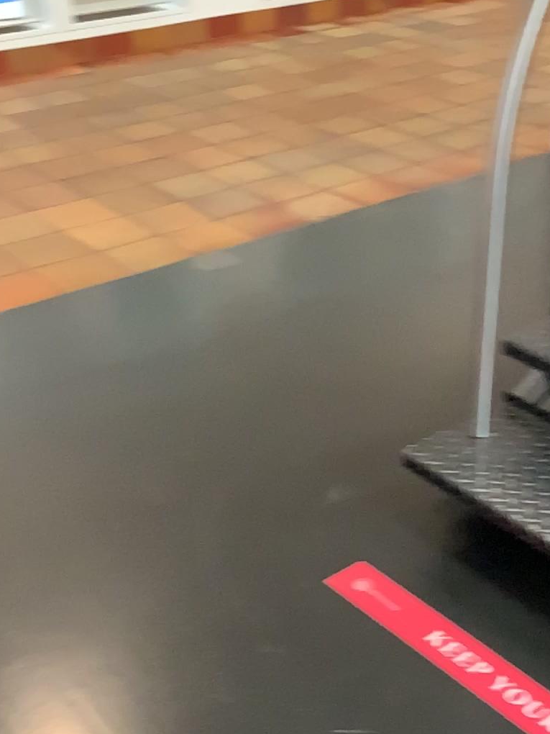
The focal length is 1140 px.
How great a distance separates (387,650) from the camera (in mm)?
2116

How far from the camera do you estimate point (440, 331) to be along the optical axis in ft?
10.9

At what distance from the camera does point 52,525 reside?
2.51 m

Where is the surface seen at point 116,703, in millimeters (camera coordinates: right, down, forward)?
(-278, 593, 2019)

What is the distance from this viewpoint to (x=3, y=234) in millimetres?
4080

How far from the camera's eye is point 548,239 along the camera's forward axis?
3.79m

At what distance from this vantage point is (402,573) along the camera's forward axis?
2.31 metres

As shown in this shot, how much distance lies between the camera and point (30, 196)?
14.4 ft

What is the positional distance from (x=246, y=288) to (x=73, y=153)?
155cm

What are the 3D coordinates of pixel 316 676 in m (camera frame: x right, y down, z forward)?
(0.08, 0.56, 2.06)

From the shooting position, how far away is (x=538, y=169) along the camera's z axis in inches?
183

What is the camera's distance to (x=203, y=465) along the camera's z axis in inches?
107

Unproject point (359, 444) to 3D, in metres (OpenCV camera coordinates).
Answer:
(0.21, 0.19, 2.77)

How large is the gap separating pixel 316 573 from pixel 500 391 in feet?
1.92
